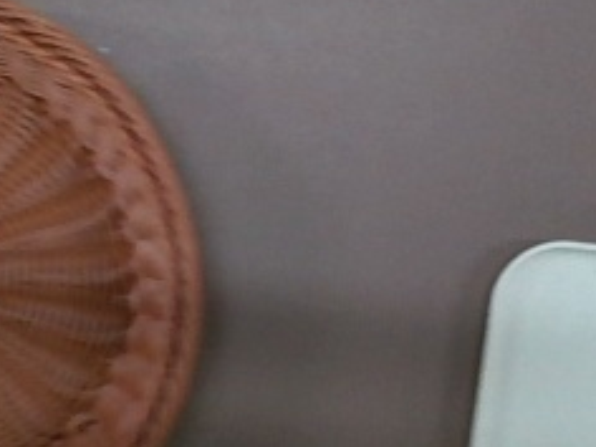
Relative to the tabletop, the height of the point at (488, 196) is 0 cm.
